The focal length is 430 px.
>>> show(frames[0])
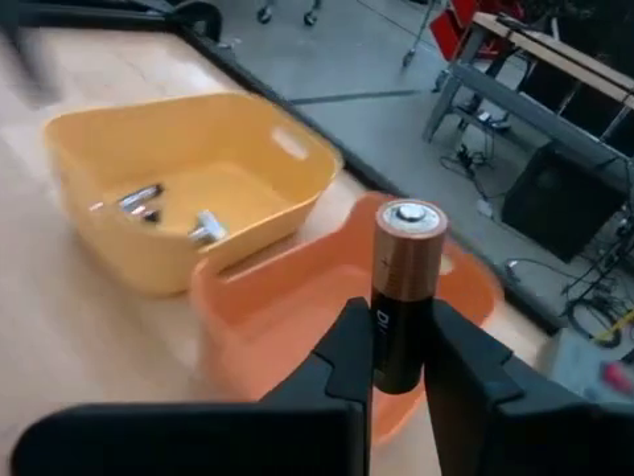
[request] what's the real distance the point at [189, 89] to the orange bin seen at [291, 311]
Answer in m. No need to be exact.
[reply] 0.4
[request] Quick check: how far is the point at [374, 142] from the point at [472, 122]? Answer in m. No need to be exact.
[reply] 0.8
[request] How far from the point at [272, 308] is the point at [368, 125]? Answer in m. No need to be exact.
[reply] 2.5
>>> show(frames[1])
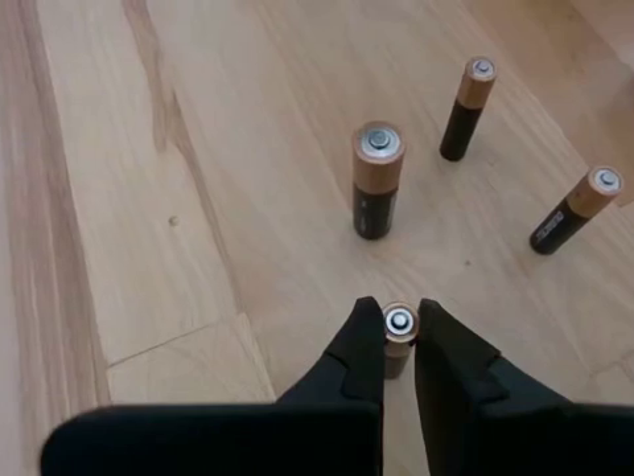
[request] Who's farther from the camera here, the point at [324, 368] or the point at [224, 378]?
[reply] point at [224, 378]
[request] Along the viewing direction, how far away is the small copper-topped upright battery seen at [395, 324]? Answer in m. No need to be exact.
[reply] 0.1
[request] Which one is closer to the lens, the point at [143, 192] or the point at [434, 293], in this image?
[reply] point at [434, 293]
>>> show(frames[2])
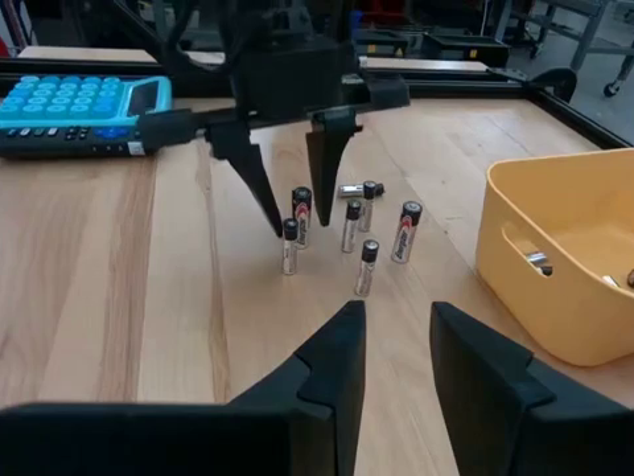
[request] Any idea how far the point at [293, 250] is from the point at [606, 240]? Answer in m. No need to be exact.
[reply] 0.3
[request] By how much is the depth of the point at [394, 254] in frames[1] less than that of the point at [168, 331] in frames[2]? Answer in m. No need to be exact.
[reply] 0.1
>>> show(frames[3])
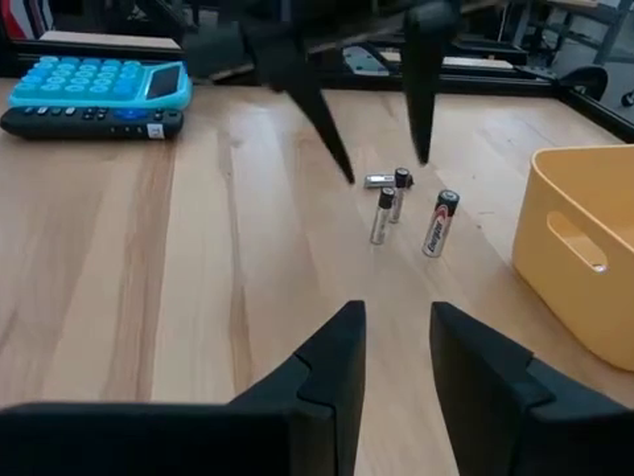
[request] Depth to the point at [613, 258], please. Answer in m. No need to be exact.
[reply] 0.2
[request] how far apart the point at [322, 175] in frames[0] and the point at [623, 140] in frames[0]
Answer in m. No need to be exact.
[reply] 2.7
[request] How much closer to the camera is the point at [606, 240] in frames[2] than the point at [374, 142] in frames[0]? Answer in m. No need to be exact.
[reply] 2.2
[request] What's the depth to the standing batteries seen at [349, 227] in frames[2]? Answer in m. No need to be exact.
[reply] 0.3
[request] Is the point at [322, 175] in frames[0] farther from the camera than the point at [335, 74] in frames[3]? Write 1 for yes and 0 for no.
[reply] 0
